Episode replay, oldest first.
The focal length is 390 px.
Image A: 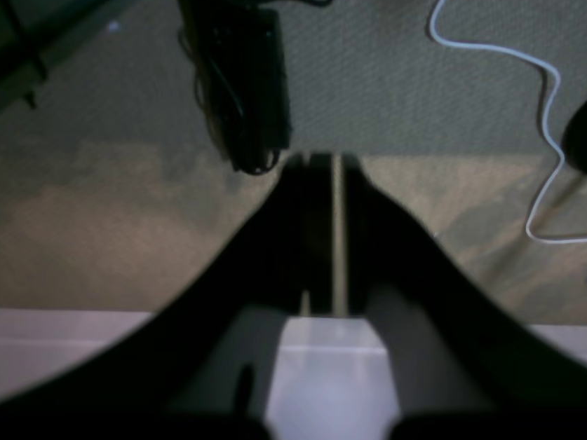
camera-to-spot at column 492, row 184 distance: 677 mm
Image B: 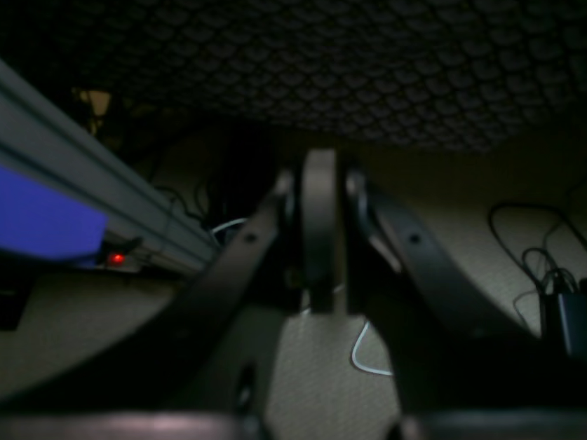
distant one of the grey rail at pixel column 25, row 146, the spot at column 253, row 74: the spot at column 253, row 74
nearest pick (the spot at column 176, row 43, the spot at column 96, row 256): the spot at column 96, row 256
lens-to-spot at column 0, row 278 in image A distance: 969 mm
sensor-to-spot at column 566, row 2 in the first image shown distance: 462 mm
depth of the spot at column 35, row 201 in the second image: 232 mm
